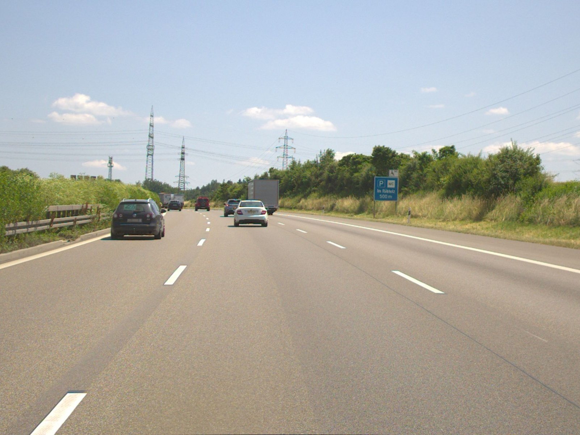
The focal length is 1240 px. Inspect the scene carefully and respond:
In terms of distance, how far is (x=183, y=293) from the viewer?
63.2 ft

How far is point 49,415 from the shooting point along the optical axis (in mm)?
8505

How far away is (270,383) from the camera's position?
1008cm

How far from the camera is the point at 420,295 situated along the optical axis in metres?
19.2

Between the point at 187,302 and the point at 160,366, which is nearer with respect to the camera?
the point at 160,366

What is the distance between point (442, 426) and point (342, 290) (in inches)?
468

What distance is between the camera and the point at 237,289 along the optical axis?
2013 centimetres

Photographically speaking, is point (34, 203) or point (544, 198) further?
point (544, 198)

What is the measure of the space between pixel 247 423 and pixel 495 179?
7244 centimetres

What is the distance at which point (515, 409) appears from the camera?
8.96 meters

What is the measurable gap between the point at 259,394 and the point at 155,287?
10801 mm

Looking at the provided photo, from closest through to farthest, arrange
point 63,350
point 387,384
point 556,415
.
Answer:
1. point 556,415
2. point 387,384
3. point 63,350

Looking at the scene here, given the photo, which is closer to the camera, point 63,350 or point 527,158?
point 63,350

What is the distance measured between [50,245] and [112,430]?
2648 centimetres

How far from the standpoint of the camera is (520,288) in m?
21.0

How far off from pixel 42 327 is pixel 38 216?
21.8m

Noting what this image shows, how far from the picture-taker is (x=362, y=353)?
1192 centimetres

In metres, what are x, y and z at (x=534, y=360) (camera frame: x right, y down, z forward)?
(2.29, 1.33, 11.65)

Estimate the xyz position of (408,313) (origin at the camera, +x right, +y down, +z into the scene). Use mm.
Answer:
(1548, 1248, 16213)

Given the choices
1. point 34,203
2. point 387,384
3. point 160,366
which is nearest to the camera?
point 387,384

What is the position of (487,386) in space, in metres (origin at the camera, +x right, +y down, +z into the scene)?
(1.59, 1.35, 10.01)

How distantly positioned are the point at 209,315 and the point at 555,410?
7367 millimetres

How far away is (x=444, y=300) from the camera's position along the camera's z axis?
719 inches
